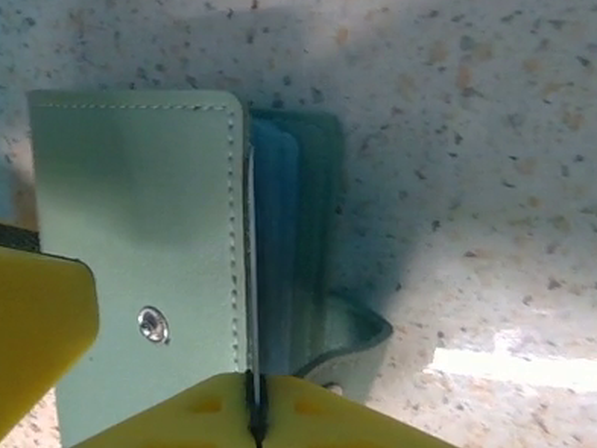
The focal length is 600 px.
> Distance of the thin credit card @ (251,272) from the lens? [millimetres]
117 millimetres.
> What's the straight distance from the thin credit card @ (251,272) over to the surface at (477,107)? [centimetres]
5.5 centimetres.
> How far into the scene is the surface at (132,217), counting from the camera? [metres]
0.127 metres.
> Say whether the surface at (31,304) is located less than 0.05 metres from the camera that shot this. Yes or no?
No.
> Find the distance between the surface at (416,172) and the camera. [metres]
0.127 metres.
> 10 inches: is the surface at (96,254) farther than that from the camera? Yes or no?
No.
